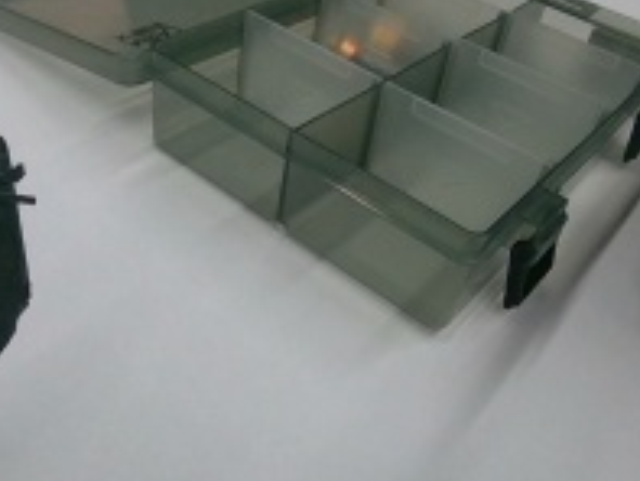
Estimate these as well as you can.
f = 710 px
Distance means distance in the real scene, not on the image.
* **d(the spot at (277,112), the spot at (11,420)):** 6.0 inches
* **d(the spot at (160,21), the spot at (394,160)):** 5.9 inches
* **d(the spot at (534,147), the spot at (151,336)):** 6.3 inches
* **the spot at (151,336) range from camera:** 7.8 inches
